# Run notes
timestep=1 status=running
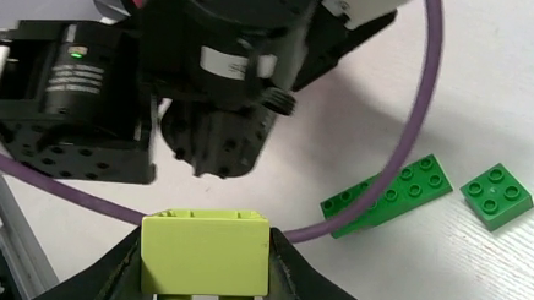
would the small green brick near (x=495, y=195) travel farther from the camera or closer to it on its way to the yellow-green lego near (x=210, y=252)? closer
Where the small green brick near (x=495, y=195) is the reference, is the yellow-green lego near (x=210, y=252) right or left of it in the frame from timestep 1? left
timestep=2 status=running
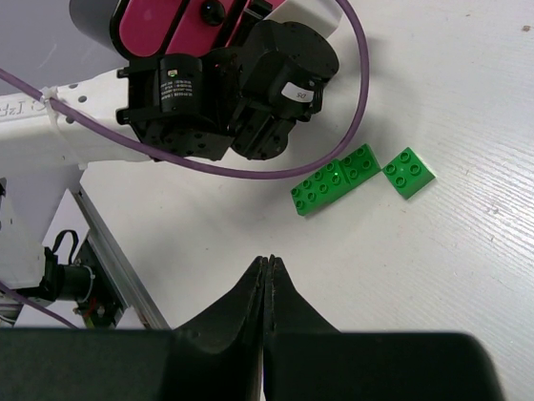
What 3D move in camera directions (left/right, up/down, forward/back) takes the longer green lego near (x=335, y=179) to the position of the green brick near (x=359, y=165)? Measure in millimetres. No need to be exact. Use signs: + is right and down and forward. (24, -13, -7)
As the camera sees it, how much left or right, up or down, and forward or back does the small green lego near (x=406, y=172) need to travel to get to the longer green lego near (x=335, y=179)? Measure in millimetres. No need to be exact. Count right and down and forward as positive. (-57, 1, 47)
